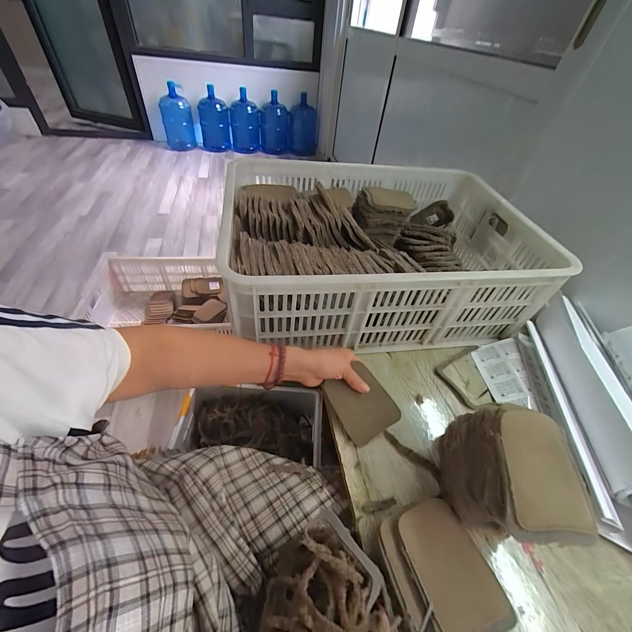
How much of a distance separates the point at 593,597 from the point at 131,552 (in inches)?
20.46

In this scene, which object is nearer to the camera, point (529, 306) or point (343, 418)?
point (343, 418)

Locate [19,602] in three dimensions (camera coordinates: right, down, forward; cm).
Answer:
(-15.7, 15.2, 15.6)

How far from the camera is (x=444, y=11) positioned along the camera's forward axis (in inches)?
54.87

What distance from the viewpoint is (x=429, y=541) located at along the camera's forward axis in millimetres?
346

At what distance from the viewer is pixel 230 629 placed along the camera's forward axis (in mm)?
321

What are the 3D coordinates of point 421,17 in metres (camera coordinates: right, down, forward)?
(0.608, -1.719, 1.695)

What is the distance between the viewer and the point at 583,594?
14.04 inches

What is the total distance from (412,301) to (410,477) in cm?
27.0

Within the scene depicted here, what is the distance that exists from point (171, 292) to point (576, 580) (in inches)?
62.78

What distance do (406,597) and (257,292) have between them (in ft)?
1.29

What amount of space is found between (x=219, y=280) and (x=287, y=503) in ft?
3.92

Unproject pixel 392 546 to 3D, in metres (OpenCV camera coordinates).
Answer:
(0.090, 0.269, 0.344)

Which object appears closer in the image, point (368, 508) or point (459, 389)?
point (368, 508)

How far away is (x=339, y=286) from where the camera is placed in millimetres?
419

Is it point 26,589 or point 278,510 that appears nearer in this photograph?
point 26,589

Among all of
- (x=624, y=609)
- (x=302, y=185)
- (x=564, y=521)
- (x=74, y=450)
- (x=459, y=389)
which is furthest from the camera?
(x=302, y=185)

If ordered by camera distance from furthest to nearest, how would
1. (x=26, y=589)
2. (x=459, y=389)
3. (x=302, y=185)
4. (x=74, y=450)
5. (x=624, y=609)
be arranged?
(x=302, y=185) > (x=459, y=389) > (x=624, y=609) > (x=74, y=450) > (x=26, y=589)

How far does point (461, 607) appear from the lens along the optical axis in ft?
1.02

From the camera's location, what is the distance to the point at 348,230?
0.59 metres

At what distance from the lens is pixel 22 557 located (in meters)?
0.17

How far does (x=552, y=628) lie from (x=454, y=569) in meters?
0.13

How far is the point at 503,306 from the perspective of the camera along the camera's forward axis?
0.55 meters
